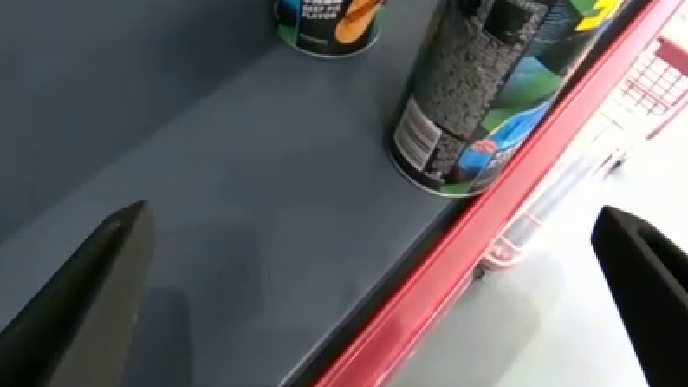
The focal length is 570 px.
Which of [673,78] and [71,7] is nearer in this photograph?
[71,7]

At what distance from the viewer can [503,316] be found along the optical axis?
4.279 feet

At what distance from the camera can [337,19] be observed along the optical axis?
1.058ft

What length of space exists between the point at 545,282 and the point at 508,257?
0.17 metres

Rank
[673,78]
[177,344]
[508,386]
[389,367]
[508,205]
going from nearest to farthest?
[177,344] → [389,367] → [508,205] → [673,78] → [508,386]

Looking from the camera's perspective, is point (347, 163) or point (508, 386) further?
point (508, 386)

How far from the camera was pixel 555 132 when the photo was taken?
361 millimetres

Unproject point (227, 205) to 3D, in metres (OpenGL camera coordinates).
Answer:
(-0.058, -0.007, -0.287)

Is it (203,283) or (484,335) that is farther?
(484,335)

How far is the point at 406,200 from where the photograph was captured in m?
0.30

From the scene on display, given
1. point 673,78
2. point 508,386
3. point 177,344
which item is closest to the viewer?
point 177,344

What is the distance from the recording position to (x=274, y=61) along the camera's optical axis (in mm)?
345

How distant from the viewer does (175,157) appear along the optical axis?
29.9cm

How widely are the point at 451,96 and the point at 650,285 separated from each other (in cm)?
16.1

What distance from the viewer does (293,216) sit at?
11.36 inches

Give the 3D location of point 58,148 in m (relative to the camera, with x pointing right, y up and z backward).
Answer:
(-0.146, 0.023, -0.292)

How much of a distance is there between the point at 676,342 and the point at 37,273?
25.3 centimetres

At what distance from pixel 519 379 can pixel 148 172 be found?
1.13 m

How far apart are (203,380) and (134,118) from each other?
0.488 feet

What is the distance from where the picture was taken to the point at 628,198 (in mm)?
1583

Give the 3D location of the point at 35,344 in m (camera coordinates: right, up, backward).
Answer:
(-0.047, -0.023, -0.083)

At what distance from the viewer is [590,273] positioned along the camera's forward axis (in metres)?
1.42

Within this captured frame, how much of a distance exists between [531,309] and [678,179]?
2.258 feet
